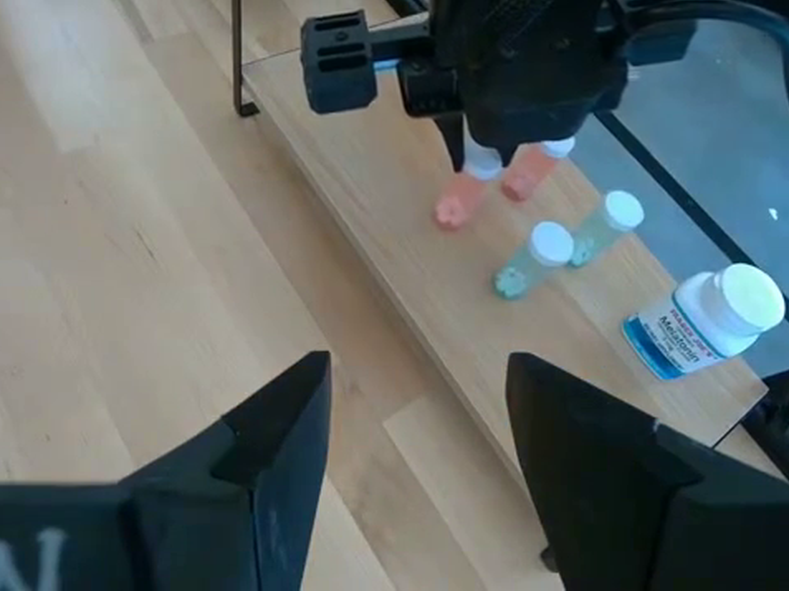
Along the gripper's forward direction, how far do the fingertips have left to the white bottle near 697,328? I need it in cm. A rough figure will do. -> about 19 centimeters
Along the gripper's forward direction, how far do the fingertips have left to the round white cap near 551,244? I need it in cm. A rough figure will do. -> about 20 centimeters
What lateral offset do the fingertips have to make up to be aligned with the white bottle near 697,328? I need it in cm. A rough figure will do. -> 18 centimeters to the right
